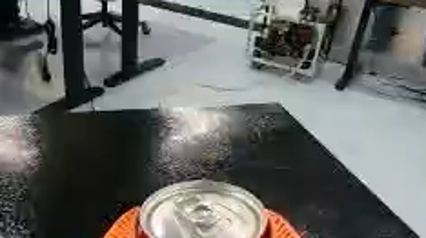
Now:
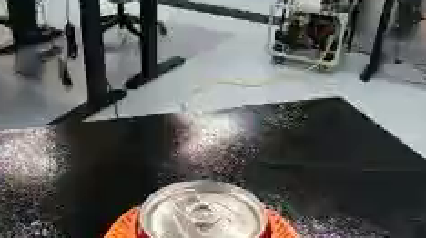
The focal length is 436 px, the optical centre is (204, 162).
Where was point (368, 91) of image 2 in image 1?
[341, 101]
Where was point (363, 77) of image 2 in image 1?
[337, 86]
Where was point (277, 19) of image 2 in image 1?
[258, 25]
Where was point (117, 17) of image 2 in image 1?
[100, 15]
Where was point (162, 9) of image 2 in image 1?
[145, 10]
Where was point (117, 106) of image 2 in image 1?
[94, 103]
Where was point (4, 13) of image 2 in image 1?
out of view
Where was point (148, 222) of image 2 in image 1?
moved
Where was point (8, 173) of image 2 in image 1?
out of view
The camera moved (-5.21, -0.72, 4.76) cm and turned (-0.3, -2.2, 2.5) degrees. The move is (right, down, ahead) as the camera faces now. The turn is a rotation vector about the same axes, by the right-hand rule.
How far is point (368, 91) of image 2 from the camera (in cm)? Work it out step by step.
In image 1: (341, 101)
Lens distortion: small
Corrected for the turn = (341, 101) rotated by (0.3, 2.2, -2.5) degrees = (357, 92)
Parallax in x = 357 - 368 = -11 px
Pixels from centre = 357 - 204 = 153 px
Depth = (focal length * move right - pixels from centre * move ahead) / parallax = (436 * (-5.21) - 153 * 4.76) / (-11) = (-2271.56 - 728.28) / (-11) = -2999.84 / (-11) = 272.7 cm
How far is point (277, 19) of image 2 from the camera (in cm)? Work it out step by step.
In image 1: (258, 25)
Lens distortion: small
Corrected for the turn = (258, 25) rotated by (0.3, 2.2, -2.5) degrees = (269, 19)
Parallax in x = 269 - 277 = -8 px, too small to triangulate
Depth: about 312.5 cm
